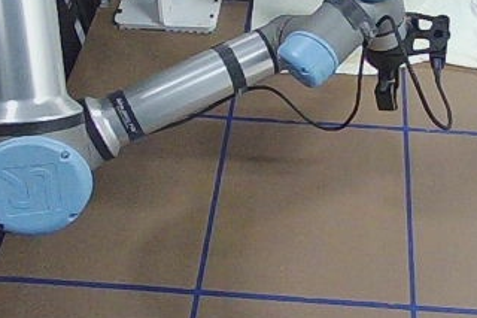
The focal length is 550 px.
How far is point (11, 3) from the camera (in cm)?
56.7
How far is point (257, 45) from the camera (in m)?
0.808
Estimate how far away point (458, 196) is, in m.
1.138
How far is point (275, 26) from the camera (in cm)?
82.3
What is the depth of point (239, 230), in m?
1.089
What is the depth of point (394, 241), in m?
1.079
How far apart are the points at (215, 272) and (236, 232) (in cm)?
9.0
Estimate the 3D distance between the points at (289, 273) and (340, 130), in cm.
34.9
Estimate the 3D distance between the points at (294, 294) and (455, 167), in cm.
44.1
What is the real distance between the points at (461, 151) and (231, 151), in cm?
49.9
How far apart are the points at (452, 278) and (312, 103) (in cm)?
49.2
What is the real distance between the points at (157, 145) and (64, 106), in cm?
59.9
